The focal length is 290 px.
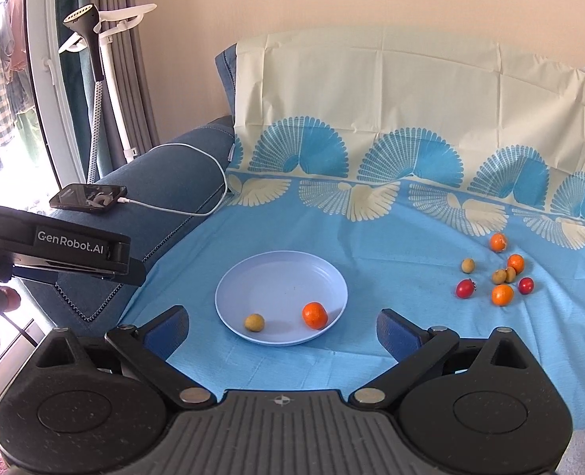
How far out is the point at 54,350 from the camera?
0.066 metres

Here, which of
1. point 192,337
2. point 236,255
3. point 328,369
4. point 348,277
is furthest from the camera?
point 236,255

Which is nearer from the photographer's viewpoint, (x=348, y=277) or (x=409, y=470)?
(x=409, y=470)

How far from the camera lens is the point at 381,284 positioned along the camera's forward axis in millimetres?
456

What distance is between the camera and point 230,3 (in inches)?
28.24

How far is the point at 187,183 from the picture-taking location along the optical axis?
0.592 meters

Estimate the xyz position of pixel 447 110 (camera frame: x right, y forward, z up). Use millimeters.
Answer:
(375, 598, 305)

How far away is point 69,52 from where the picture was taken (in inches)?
24.94

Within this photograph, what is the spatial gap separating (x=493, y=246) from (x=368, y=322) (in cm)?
31.4

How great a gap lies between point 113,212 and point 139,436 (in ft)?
1.525

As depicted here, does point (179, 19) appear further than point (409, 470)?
Yes

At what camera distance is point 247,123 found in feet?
2.383

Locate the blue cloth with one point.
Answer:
[385, 260]

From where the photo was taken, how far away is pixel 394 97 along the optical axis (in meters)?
0.626

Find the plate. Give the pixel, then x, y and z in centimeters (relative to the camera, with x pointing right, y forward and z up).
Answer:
(282, 275), at (-1.6, 47.9, -6.2)

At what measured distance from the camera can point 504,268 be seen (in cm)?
44.8

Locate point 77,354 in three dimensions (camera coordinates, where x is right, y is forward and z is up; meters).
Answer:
(-0.061, 0.063, -0.033)

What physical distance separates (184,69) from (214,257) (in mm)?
779

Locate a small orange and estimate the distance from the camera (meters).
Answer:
(314, 315), 0.376 meters

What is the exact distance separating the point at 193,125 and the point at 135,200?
666 mm

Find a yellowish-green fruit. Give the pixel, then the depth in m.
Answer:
(254,322), 0.380 m
